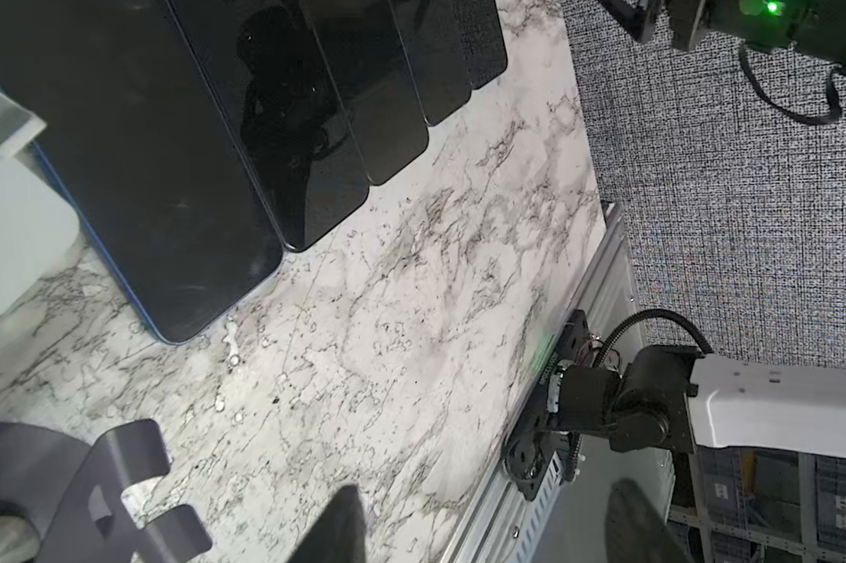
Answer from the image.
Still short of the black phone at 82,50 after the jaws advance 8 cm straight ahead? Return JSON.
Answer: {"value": true}
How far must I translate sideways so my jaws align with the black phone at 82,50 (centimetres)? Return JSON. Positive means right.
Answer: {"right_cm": -15}
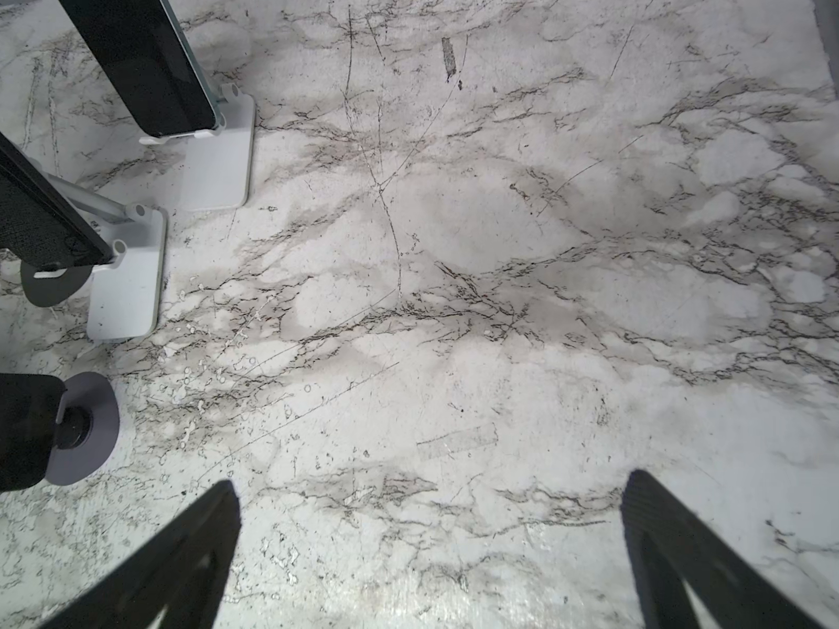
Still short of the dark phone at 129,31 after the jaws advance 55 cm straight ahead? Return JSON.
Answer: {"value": false}
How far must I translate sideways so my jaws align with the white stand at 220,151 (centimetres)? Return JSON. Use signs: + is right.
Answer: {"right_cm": -17}
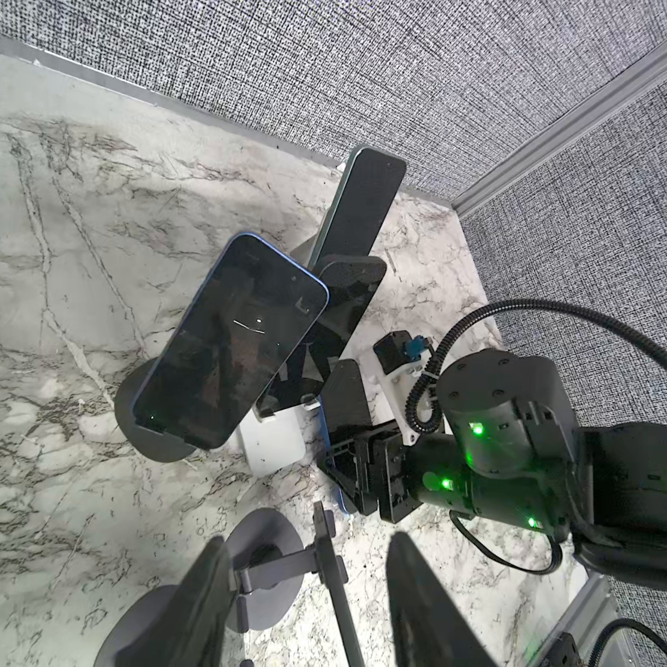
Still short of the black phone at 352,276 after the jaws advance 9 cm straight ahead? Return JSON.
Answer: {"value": true}
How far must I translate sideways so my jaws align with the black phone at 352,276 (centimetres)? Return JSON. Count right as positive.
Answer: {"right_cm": 4}
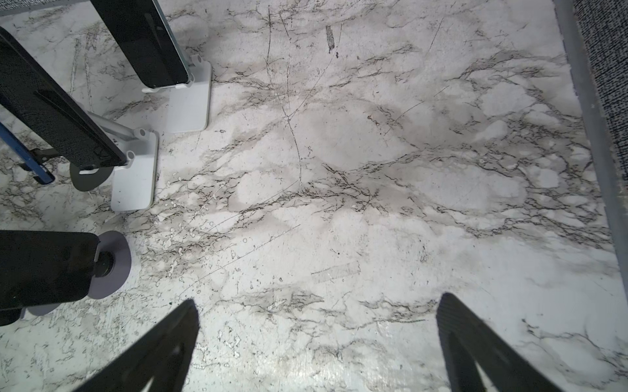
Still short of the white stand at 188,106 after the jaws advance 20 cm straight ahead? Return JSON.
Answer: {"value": true}
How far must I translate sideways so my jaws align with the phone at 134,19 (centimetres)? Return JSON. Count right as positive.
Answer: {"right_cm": -19}
